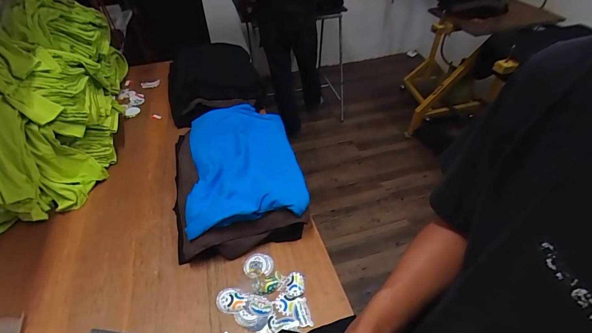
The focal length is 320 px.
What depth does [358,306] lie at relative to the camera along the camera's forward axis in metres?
1.45

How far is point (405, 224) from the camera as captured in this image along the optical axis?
1852 millimetres

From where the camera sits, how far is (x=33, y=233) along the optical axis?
859mm

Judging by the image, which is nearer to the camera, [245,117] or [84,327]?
[84,327]

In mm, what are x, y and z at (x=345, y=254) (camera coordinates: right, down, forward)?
(267, 469, 1699)

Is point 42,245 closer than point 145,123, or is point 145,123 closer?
point 42,245

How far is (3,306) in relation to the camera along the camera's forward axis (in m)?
0.71

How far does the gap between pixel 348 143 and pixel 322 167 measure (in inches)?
14.90

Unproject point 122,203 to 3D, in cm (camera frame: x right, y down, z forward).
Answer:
(-50.6, 10.8, 92.1)

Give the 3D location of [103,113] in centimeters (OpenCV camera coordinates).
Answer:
(-64.4, -17.6, 105.9)

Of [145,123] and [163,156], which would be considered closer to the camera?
[163,156]

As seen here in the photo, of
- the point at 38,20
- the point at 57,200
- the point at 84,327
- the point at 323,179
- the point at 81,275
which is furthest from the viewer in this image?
the point at 323,179

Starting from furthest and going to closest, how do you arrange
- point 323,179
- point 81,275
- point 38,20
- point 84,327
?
point 323,179 > point 38,20 > point 81,275 > point 84,327

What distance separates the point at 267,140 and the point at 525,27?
1874 millimetres

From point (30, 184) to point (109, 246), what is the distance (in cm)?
26.3

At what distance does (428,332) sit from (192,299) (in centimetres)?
54.3

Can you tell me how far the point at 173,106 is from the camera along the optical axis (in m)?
1.15

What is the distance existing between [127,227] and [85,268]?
5.21 inches

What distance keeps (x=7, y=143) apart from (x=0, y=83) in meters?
0.15

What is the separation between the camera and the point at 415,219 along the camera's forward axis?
188.2cm

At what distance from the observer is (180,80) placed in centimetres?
114.4

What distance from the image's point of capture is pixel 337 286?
0.76m

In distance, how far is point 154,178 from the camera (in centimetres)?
100.8
